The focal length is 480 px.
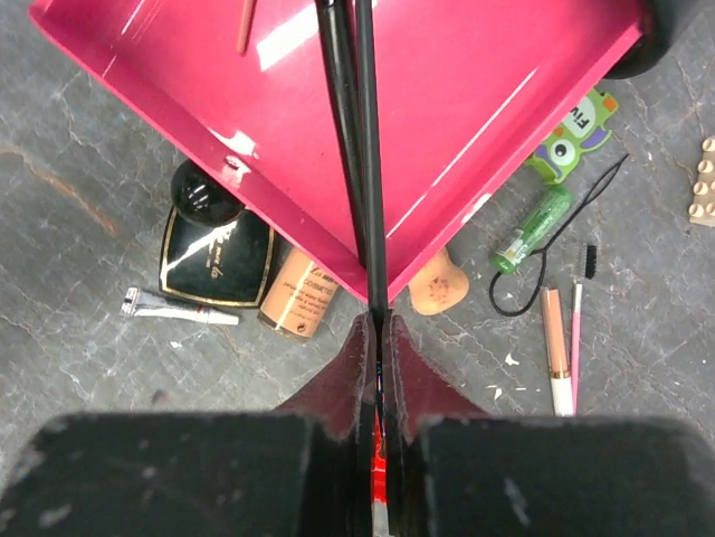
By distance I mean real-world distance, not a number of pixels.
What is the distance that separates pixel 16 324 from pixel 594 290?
0.385 meters

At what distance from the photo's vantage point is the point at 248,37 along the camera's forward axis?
205 millimetres

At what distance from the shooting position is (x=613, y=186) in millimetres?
335

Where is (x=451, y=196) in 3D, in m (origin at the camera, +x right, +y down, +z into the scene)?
(0.041, -0.031, 0.206)

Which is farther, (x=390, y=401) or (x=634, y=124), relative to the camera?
(x=634, y=124)

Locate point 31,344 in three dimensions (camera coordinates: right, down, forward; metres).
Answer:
(-0.203, 0.047, 0.312)

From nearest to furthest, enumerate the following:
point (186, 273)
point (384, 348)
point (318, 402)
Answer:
point (318, 402)
point (384, 348)
point (186, 273)

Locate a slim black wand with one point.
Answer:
(365, 168)

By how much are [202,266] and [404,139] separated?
15.5cm

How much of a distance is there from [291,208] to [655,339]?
0.295m

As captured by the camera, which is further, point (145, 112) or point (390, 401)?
point (145, 112)

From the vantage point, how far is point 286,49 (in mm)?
205

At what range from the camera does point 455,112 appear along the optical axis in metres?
0.204

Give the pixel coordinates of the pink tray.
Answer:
[496,91]

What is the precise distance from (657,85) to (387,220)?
25.9 cm

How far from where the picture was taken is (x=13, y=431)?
314mm

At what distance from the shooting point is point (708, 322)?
0.348 meters

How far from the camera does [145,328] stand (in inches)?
12.47

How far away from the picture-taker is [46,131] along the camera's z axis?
1.003ft
